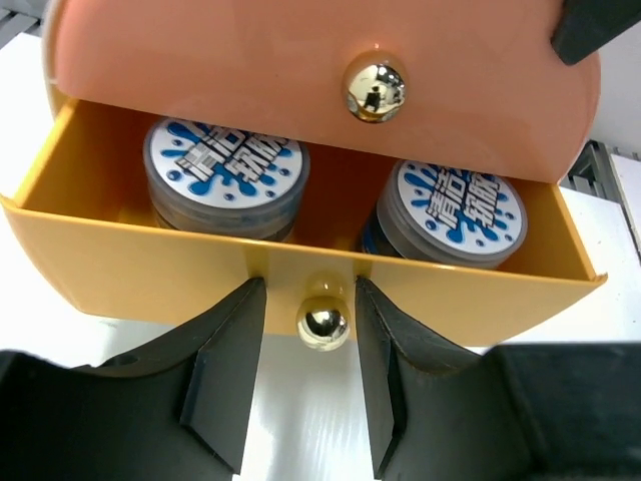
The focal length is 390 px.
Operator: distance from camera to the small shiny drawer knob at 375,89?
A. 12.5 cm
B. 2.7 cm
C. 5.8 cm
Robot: A
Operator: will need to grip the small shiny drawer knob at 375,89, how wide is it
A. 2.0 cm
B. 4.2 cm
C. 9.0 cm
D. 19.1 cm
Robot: A
